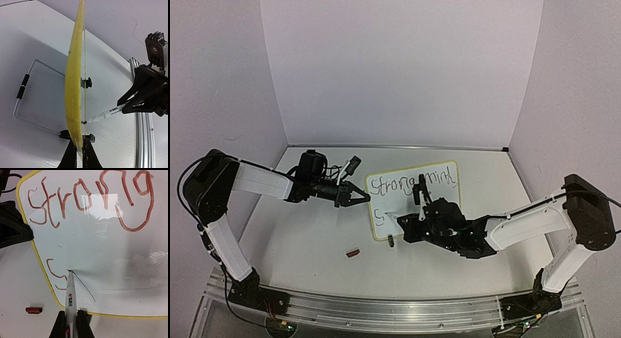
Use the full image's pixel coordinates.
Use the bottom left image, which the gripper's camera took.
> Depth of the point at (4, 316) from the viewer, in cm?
25.3 cm
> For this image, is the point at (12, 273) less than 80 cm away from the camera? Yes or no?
Yes
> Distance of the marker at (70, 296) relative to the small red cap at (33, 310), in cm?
17.3 cm
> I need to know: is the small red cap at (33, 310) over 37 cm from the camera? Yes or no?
No
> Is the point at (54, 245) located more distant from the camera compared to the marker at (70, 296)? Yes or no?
Yes
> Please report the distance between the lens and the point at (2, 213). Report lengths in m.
0.131 m
